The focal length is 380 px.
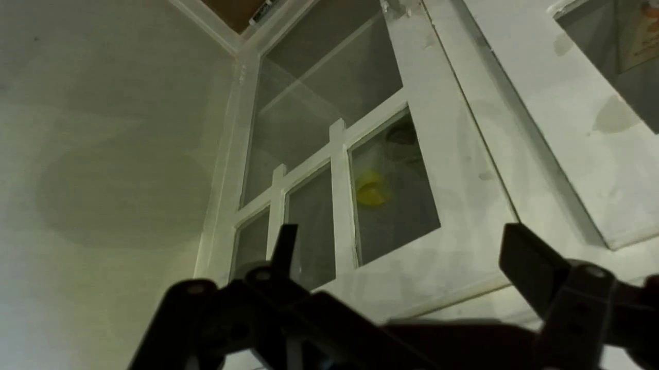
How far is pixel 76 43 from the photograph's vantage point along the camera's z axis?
2.291 ft

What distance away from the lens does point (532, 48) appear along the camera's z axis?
14.06 inches

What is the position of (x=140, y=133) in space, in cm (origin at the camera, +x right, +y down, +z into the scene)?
(-35.9, -10.2, 71.5)

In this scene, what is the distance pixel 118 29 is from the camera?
31.37 inches

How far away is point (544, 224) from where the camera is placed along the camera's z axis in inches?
11.23

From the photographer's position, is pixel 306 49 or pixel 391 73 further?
pixel 306 49

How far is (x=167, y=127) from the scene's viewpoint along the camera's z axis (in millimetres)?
774

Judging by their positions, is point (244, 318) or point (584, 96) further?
point (584, 96)

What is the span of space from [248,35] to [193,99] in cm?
35.3

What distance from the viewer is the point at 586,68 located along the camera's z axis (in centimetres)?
31.0

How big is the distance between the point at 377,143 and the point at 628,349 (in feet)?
1.355

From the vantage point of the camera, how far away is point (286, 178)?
0.605m

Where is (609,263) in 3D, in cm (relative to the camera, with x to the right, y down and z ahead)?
(18.1, 5.0, 24.6)

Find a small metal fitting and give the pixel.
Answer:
[394,6]

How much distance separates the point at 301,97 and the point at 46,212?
18.20 inches

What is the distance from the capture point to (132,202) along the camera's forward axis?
2.084 feet

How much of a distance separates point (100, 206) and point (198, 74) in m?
0.468

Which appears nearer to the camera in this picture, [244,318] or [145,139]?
[244,318]
